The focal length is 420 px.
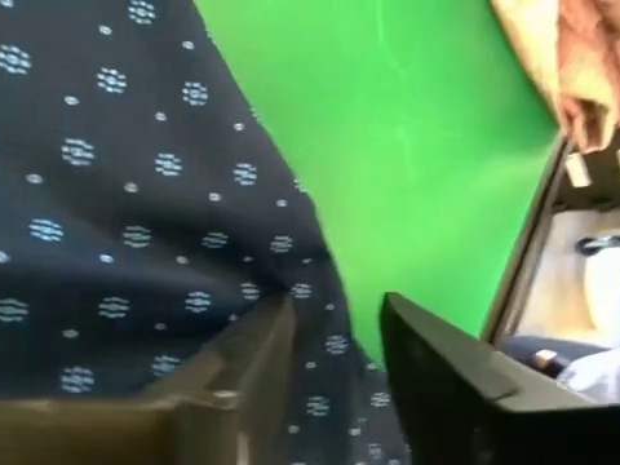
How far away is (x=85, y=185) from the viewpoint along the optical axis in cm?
9.3

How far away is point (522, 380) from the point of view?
0.063 meters

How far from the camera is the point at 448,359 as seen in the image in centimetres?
6.9

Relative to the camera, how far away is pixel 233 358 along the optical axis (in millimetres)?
67

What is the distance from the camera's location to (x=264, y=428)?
0.262 ft

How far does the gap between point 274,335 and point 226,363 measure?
0.055 feet

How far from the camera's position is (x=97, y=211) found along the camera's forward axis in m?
0.094

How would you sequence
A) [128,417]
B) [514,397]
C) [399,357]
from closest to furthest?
[128,417]
[514,397]
[399,357]

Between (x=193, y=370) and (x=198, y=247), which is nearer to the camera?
(x=193, y=370)

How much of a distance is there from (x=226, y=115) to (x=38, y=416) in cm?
9.0

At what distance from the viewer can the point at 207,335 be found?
4.05 inches

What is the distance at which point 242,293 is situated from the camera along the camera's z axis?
10.8 cm

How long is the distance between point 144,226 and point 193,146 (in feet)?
0.079

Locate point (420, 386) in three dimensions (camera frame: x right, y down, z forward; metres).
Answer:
(0.020, 0.029, 0.079)

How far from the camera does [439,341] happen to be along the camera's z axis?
75mm

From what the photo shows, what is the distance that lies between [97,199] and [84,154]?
0.035 feet

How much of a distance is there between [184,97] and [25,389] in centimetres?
7.8

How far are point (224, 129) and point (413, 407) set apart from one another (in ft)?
0.261

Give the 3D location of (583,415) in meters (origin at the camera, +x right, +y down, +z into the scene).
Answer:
(0.026, 0.018, 0.042)

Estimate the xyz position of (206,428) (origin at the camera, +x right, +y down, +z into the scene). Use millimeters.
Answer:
(-11, 21, 44)

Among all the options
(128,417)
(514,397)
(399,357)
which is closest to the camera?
(128,417)

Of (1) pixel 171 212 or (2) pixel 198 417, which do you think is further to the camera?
(1) pixel 171 212

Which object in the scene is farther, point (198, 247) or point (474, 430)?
point (198, 247)
